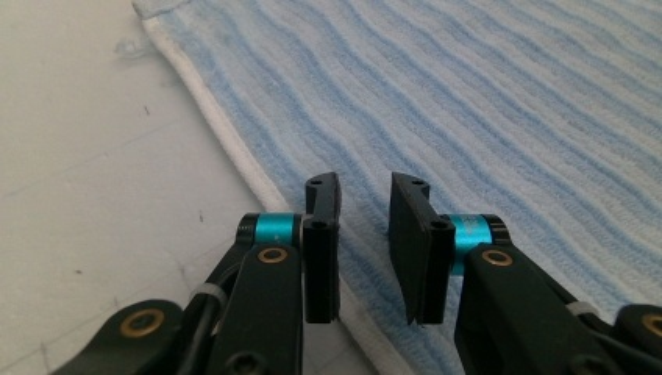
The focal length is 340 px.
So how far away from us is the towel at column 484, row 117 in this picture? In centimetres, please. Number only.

14.0

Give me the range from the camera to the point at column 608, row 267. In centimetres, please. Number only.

10.8

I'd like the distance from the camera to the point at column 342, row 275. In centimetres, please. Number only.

10.5

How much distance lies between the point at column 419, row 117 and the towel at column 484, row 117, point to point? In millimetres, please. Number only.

28

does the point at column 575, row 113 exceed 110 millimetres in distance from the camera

yes

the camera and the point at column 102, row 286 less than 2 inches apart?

no

